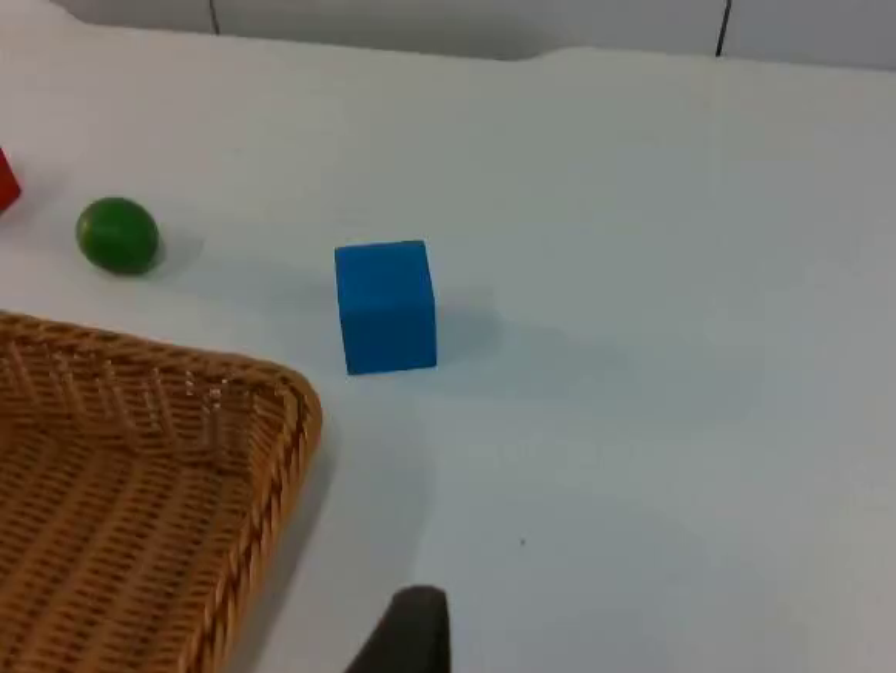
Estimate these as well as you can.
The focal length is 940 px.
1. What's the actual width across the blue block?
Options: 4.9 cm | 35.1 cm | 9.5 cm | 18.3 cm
4.9 cm
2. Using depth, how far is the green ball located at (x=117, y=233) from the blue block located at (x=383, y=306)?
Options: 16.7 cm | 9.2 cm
16.7 cm
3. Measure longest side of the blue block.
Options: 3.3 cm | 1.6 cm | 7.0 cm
7.0 cm
